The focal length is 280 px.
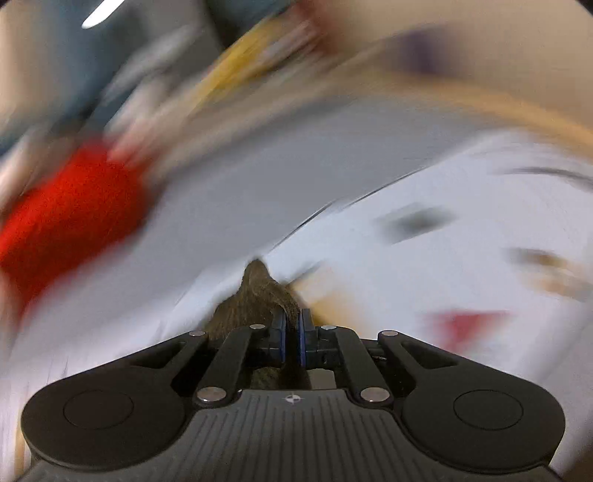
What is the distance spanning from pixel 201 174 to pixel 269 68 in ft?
2.417

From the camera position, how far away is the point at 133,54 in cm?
131.9

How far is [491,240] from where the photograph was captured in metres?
0.269

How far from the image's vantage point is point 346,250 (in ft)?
1.128

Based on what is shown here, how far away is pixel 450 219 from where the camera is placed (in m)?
0.319

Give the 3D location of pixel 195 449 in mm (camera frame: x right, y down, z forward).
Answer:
(-18, 37, 38)

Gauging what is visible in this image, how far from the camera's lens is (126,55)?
4.272 ft

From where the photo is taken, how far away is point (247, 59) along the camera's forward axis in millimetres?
1054

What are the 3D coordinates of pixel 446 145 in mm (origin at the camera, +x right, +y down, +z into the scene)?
(298, -200, 455)

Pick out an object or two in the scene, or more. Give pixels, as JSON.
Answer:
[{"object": "pants", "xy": [256, 296]}]

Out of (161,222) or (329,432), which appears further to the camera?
(161,222)

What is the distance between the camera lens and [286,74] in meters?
1.019

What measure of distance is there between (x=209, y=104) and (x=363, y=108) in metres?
0.622

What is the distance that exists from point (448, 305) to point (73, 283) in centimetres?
81.8

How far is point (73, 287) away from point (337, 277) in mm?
674

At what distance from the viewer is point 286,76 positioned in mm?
1014

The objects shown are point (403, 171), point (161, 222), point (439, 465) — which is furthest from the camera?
point (161, 222)

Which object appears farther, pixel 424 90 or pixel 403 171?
pixel 424 90
